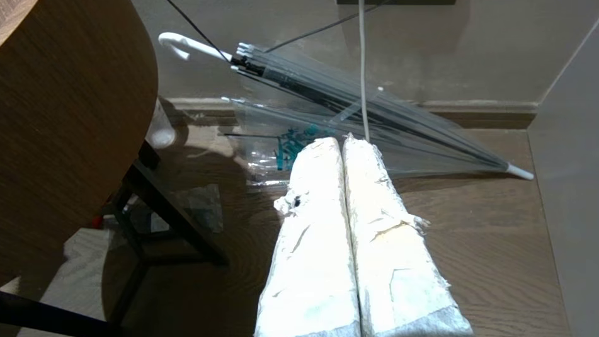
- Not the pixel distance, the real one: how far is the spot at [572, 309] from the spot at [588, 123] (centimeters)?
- 30.7 cm
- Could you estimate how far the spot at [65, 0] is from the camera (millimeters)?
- 264 mm
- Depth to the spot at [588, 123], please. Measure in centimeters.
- 62.0 cm
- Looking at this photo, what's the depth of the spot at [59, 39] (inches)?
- 10.3 in
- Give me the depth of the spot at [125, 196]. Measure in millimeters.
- 798 mm
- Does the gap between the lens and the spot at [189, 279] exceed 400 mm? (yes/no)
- Yes
